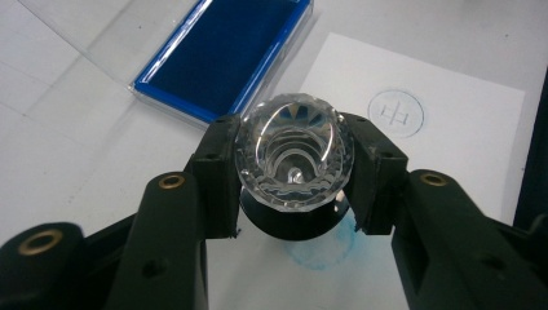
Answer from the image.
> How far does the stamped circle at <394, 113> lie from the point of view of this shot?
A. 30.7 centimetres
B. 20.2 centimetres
B
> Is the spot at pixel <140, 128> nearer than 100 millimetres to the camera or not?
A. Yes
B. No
B
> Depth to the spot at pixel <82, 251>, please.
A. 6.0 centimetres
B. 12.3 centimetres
A
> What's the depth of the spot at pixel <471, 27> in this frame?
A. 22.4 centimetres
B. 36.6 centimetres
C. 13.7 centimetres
A
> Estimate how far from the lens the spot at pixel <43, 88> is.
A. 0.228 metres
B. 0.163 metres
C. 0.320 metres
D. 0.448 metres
A
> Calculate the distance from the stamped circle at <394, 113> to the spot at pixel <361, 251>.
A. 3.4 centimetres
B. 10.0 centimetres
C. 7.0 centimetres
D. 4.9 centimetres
B
